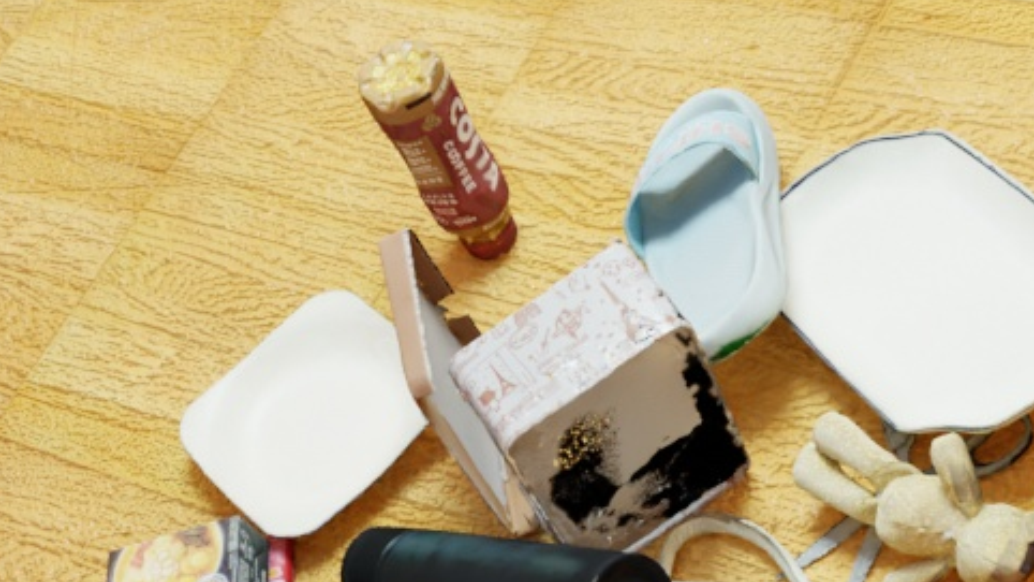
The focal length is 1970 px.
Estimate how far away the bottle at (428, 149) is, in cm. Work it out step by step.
Edge pixels: (383, 48), (504, 254)
Actual span ≈ 16.0 cm
Span in pixels = √((504 − 383)² + (254 − 48)²) = 239 px
Depth = focal length × actual span ÷ span in pixels = 1970 × 16.0 ÷ 239 = 131.9 cm
